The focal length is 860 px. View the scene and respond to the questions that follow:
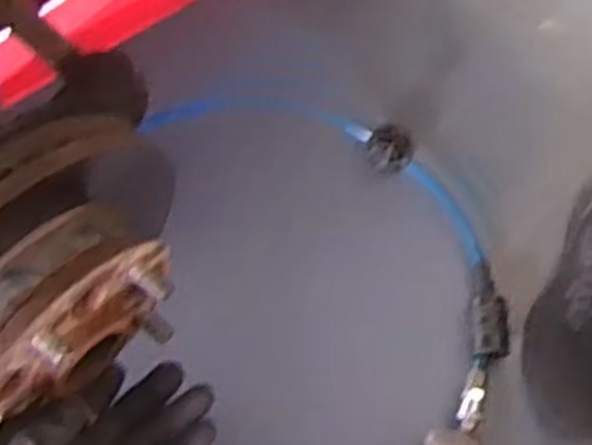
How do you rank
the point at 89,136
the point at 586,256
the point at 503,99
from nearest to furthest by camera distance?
the point at 89,136 → the point at 586,256 → the point at 503,99

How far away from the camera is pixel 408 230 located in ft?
2.922

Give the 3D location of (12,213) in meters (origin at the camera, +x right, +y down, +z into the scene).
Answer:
(-0.135, -0.004, 0.425)

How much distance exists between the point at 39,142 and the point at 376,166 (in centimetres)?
51.2

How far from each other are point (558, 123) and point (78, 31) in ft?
1.729

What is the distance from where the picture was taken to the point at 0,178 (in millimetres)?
404

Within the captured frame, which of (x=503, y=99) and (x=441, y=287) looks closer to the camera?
(x=441, y=287)

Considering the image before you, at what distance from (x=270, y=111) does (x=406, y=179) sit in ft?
0.516

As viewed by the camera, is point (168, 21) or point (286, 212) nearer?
point (286, 212)

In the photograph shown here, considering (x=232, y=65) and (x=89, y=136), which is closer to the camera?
(x=89, y=136)

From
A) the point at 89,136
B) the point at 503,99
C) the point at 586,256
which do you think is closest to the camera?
the point at 89,136

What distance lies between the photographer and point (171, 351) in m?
0.815

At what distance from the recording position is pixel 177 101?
2.748ft

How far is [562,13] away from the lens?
1010 mm

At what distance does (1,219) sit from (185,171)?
42.3 centimetres

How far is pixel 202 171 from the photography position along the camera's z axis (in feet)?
2.778

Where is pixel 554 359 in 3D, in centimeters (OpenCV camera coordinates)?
(24.8, 13.1, 80.5)

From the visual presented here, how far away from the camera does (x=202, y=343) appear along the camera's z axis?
832mm

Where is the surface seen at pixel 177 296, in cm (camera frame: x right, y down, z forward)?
(-11.1, 7.1, 82.7)

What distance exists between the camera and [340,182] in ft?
2.911

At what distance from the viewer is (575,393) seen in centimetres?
79.4

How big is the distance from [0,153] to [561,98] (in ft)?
2.346

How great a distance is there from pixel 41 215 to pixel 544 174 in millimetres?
636
